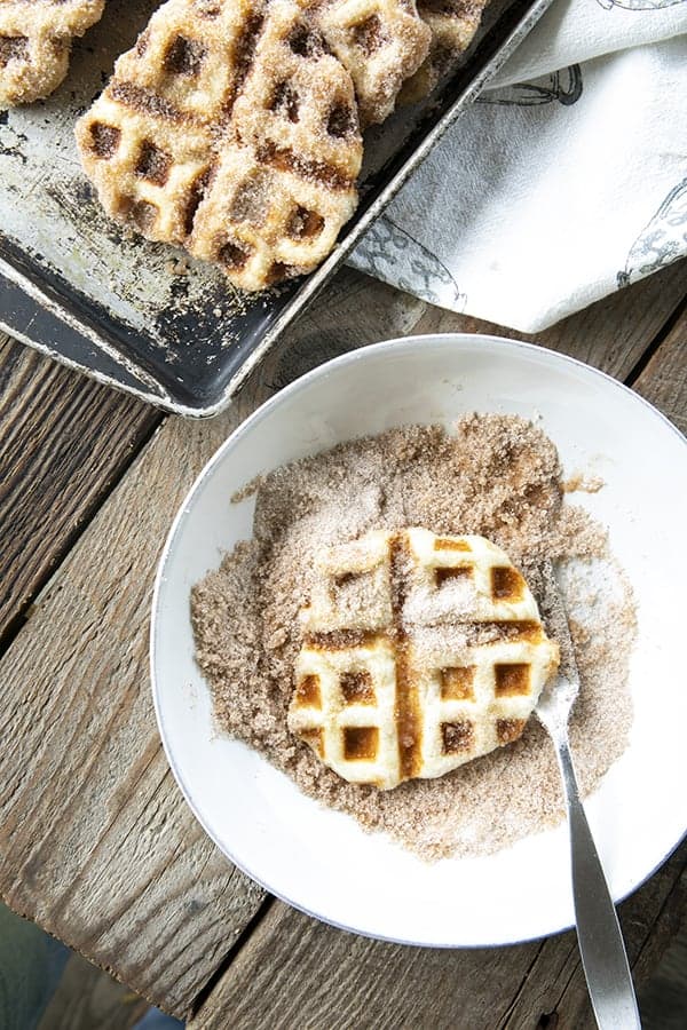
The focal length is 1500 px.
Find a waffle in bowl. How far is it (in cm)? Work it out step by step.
Location: (417, 657)
Edges: (314, 749), (515, 570)
Size in pixels = sqrt((515 - 314)^2 + (749 - 570)^2) = 269 px
True size: about 9.0 cm
Depth = focal length * true size / size in pixels = 1500 * 9.0 / 269 = 50.2 cm
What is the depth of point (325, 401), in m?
0.510
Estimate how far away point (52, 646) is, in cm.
54.6
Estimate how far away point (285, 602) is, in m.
0.513
